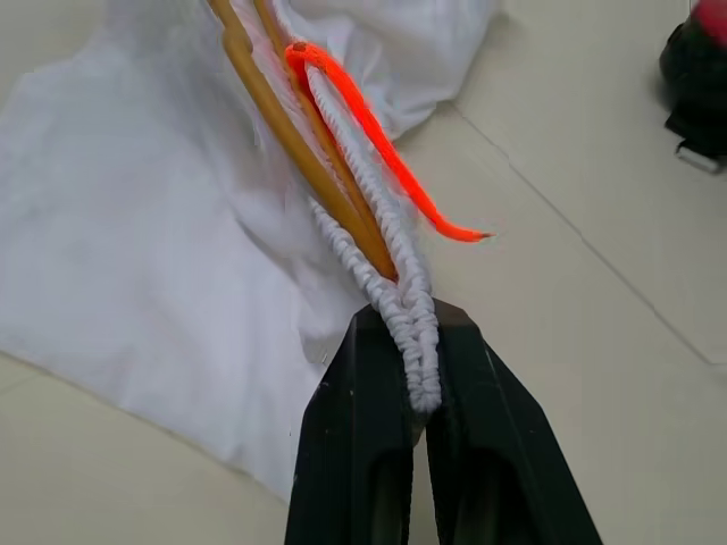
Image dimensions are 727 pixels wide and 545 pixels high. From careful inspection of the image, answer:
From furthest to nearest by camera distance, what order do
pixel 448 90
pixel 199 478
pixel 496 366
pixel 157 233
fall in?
pixel 448 90
pixel 157 233
pixel 199 478
pixel 496 366

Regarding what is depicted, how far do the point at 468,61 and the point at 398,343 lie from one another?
286 millimetres

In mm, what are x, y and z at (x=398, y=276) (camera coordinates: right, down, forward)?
(7, 1, 79)

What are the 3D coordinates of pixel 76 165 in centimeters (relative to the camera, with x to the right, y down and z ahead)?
(-14.4, -5.6, 22.7)

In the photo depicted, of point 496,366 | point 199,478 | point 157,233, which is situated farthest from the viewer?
point 157,233

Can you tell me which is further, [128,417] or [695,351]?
[695,351]

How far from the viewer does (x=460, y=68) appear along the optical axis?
0.956 feet

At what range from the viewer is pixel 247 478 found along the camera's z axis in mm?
167

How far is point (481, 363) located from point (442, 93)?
0.262m

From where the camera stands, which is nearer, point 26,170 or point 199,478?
point 199,478

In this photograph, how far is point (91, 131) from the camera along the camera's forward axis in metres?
0.239

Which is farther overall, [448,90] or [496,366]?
[448,90]

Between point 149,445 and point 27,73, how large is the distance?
22.3 centimetres

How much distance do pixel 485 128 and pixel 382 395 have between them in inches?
10.81

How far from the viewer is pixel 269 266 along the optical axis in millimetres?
195

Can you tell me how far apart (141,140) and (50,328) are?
111 mm

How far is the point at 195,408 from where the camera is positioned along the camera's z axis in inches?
6.94

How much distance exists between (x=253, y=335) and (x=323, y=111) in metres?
0.111

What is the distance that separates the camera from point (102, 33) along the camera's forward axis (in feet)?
0.885

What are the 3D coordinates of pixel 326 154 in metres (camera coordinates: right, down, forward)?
(-0.007, -0.027, 0.103)

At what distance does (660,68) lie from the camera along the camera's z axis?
0.374m

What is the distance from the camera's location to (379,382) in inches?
2.43

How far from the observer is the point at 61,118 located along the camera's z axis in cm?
23.9
